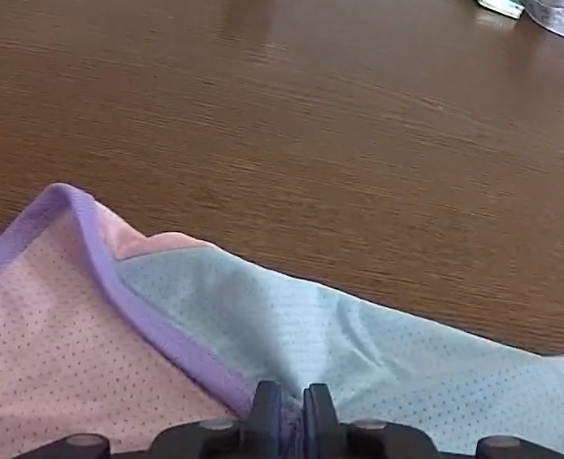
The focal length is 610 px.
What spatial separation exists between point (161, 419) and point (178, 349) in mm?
23

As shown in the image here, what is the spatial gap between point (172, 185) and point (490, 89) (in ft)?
0.848

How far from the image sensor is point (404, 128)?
1.036ft

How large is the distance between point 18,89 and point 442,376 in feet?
0.706

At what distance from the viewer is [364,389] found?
0.176 m

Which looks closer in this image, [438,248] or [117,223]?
[117,223]

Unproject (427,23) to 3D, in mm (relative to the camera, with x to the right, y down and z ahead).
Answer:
(117, -167, 462)

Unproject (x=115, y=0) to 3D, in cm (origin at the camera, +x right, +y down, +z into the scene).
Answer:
(-10.2, -14.0, 34.4)

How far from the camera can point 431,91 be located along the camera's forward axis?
0.362 m

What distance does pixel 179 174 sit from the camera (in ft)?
0.784

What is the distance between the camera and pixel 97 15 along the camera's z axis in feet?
1.058

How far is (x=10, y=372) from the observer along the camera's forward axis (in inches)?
6.04

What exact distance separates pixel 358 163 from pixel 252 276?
0.110m

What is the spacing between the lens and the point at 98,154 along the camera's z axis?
235mm

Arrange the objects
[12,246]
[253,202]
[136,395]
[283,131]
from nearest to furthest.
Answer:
[136,395] < [12,246] < [253,202] < [283,131]

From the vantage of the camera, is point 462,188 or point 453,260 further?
point 462,188

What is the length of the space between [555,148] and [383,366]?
241 mm

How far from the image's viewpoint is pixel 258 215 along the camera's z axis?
0.234 meters

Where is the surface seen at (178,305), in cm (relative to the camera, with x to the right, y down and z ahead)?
(-3.2, 2.3, 18.4)

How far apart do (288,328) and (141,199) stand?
7.9 centimetres

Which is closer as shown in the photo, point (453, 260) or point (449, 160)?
point (453, 260)

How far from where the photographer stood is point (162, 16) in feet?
1.120

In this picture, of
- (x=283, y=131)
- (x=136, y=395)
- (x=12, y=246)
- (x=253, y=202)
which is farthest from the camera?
(x=283, y=131)
